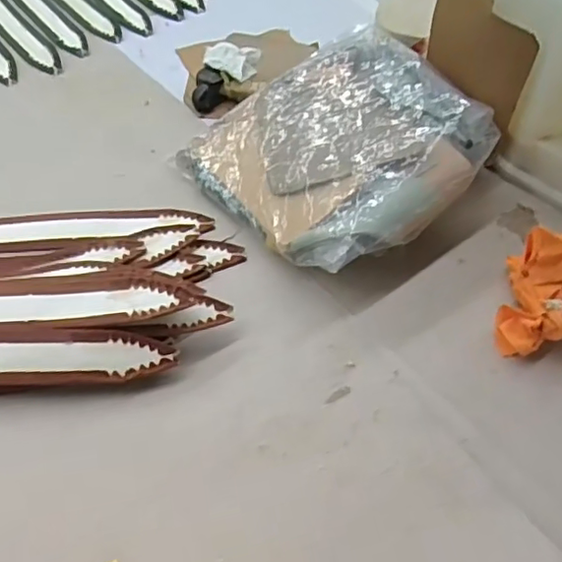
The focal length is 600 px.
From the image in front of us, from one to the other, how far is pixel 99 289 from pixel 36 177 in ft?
0.606

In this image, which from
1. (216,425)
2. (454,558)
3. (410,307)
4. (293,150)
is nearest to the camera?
(454,558)

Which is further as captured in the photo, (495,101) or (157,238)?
(495,101)

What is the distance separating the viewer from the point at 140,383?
40.5 cm

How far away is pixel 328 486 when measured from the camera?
351 mm

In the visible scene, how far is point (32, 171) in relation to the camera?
1.783ft

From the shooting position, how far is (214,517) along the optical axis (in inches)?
13.67

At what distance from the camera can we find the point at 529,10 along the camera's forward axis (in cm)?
46.7

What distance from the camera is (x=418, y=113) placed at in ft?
1.653

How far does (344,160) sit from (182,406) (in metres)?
0.231

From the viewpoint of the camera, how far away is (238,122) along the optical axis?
54.4cm

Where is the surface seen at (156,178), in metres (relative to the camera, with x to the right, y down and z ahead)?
(-0.111, -0.091, 0.537)

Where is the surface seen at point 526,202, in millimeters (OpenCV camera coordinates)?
(215, -69, 529)

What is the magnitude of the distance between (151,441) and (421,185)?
26.7cm

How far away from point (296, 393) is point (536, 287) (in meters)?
0.186

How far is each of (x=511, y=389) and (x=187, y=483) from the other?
0.222 meters

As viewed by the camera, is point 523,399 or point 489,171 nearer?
point 523,399

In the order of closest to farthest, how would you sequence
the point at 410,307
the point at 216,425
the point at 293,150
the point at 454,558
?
the point at 454,558, the point at 216,425, the point at 410,307, the point at 293,150

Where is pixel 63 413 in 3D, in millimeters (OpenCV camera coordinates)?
(-142, 87, 392)

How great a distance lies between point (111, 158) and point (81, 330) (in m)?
0.219

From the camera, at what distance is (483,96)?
539 mm

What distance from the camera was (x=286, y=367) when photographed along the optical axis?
41.3 cm

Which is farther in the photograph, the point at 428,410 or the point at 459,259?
the point at 459,259
